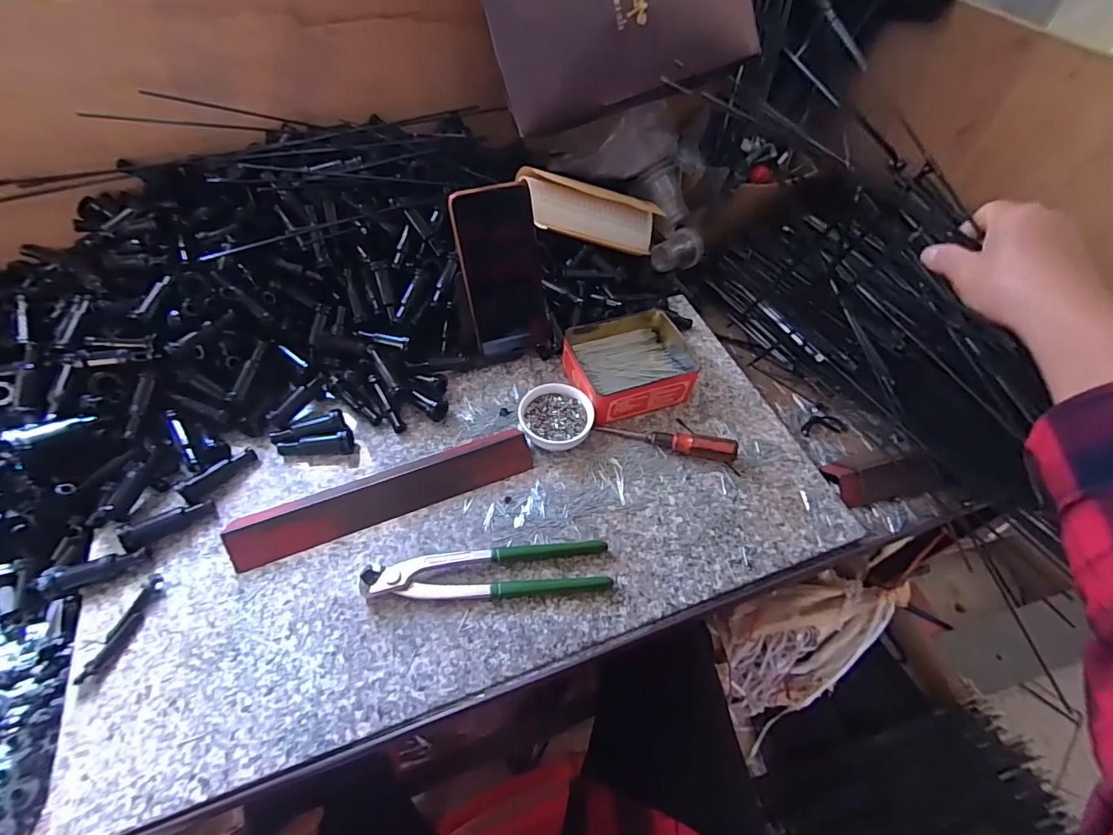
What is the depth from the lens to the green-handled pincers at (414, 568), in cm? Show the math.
Edges: (363, 594), (606, 576)
Real size across the line of sight ≈ 20.0 cm
Apparent size = √((606 - 363)² + (594 - 576)²) = 244 px
Focal length ≈ 500 px
Distance = focal length × real size / apparent size = 500 × 20.0 / 244 = 41.0 cm
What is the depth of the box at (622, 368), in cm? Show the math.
Edges: (568, 381), (690, 349)
Real size across the line of sight ≈ 13.5 cm
Apparent size = √((690 - 568)² + (381 - 349)²) = 126 px
Distance = focal length × real size / apparent size = 500 × 13.5 / 126 = 53.6 cm
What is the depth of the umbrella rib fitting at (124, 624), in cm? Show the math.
Edges: (161, 575), (77, 685)
Real size across the line of sight ≈ 10.3 cm
Apparent size = √((161 - 77)² + (685 - 575)²) = 138 px
Distance = focal length × real size / apparent size = 500 × 10.3 / 138 = 37.3 cm
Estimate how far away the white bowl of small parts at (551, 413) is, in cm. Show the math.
Edges: (517, 416), (595, 416)
Real size across the line of sight ≈ 7.8 cm
Apparent size = 595 - 517 = 78 px
Distance = focal length × real size / apparent size = 500 × 7.8 / 78 = 50.0 cm
